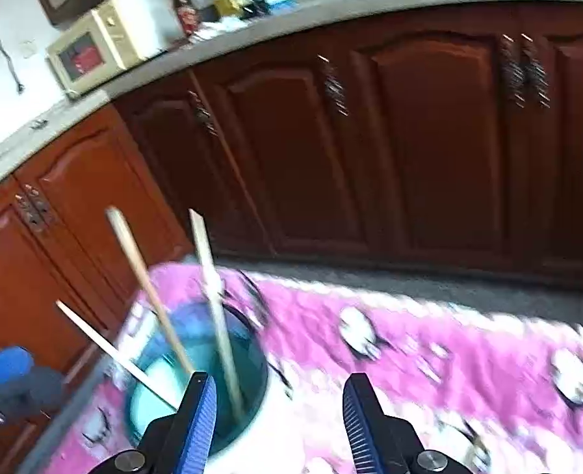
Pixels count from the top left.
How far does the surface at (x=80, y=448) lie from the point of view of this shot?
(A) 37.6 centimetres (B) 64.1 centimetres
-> A
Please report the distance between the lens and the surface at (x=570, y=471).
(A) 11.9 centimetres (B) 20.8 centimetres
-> B
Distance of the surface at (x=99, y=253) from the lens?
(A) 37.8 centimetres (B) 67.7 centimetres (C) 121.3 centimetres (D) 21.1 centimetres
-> C
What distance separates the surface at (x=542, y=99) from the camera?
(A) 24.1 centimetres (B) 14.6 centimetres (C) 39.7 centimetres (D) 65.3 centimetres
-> D
